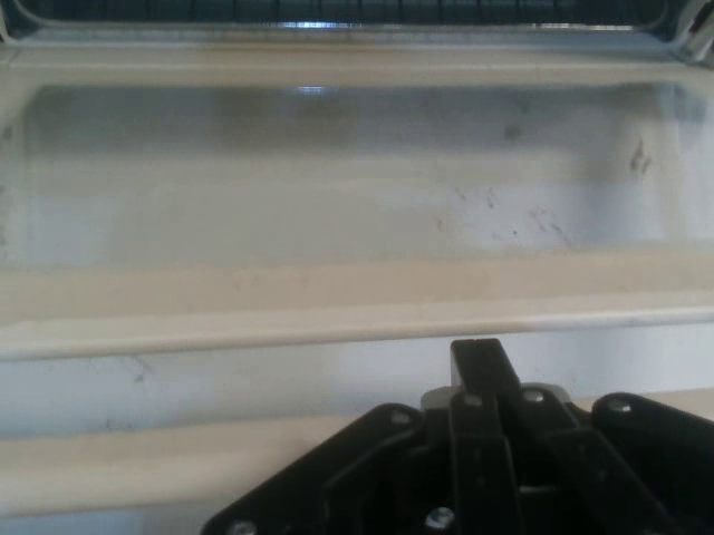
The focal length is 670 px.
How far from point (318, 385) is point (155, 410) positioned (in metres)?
0.08

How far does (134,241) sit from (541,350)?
22.7 centimetres

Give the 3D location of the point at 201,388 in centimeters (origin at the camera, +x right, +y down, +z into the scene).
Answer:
(-7.8, 6.1, 33.9)

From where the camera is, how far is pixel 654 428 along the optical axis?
131mm

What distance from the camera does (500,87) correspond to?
1.416ft

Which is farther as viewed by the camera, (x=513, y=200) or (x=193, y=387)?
(x=513, y=200)

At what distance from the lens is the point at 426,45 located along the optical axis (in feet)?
1.28

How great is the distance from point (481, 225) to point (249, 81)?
0.518 feet

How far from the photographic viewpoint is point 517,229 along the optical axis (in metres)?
0.39

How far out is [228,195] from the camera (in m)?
0.38

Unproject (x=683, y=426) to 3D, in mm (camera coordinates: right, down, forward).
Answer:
(62, 31, 131)

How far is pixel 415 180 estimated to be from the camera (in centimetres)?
39.9

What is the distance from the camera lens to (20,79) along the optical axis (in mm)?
378

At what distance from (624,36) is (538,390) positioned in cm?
33.2

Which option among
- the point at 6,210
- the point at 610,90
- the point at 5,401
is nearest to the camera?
the point at 5,401

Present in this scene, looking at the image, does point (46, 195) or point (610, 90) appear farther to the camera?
point (610, 90)

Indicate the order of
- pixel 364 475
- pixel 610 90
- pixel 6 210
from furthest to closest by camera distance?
pixel 610 90 → pixel 6 210 → pixel 364 475

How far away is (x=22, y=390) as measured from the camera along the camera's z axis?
331 millimetres

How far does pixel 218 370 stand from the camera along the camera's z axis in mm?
343

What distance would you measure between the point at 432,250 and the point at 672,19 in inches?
7.82

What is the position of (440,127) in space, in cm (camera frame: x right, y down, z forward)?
(5.1, -8.6, 41.6)

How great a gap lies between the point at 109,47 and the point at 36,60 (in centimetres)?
3.9

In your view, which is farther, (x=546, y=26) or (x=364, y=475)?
(x=546, y=26)
